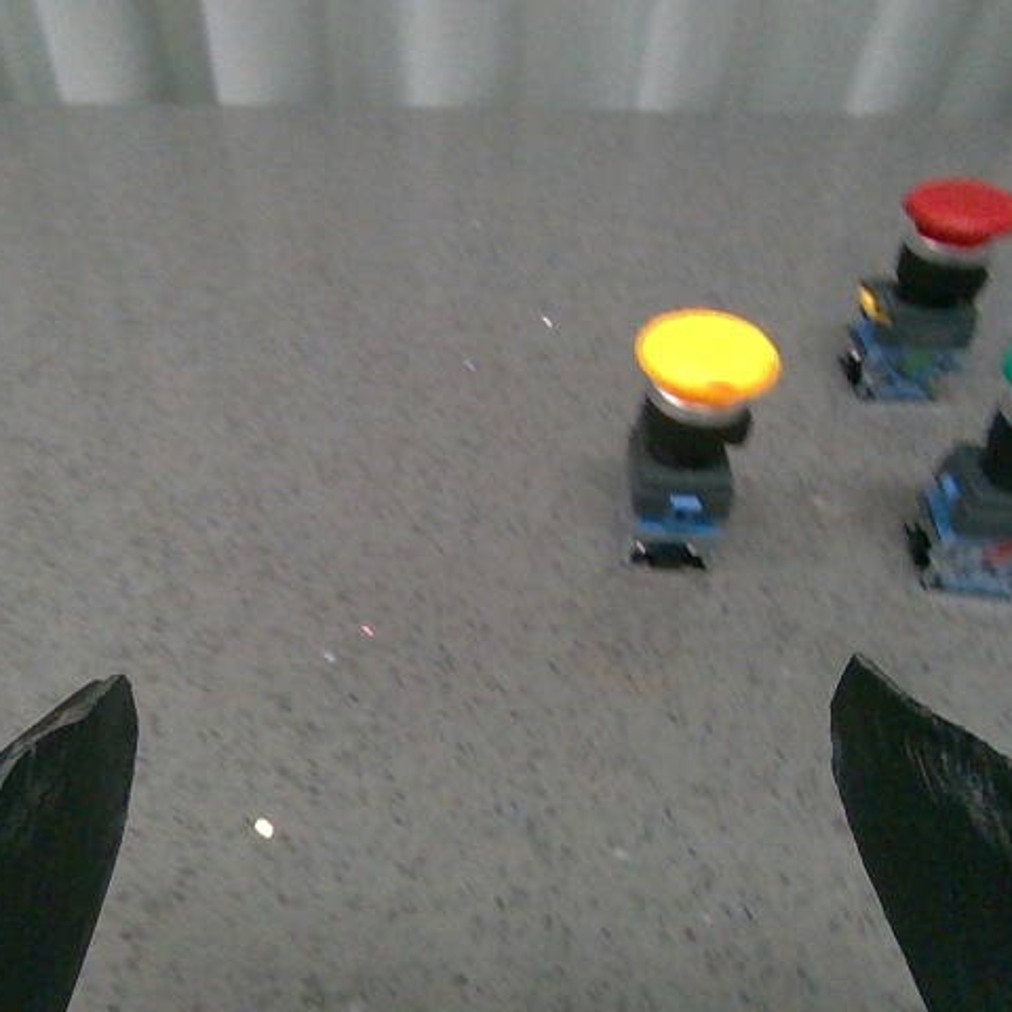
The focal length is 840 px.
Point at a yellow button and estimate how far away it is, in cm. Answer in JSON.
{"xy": [703, 357], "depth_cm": 23.6}
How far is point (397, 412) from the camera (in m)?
0.341
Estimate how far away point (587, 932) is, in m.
0.193
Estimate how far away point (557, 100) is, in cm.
59.4
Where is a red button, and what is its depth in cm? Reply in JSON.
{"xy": [956, 211], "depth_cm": 28.9}
